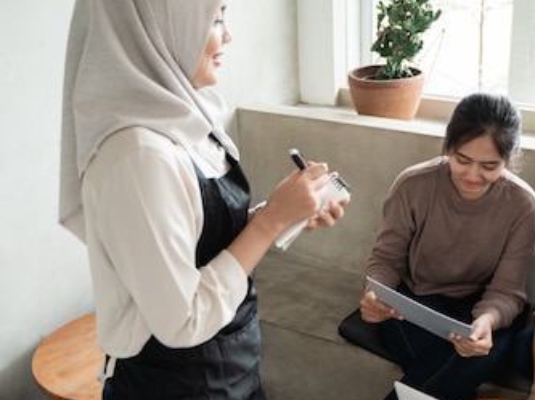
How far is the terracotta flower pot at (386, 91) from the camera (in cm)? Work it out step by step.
Endpoints: (347, 85), (424, 85)
Actual size ~ 29.0 cm
Size in the image = 424 - 347 = 77 px
Focal length ~ 730 px
Depth = focal length * actual size / size in the image = 730 * 29.0 / 77 = 274.9 cm
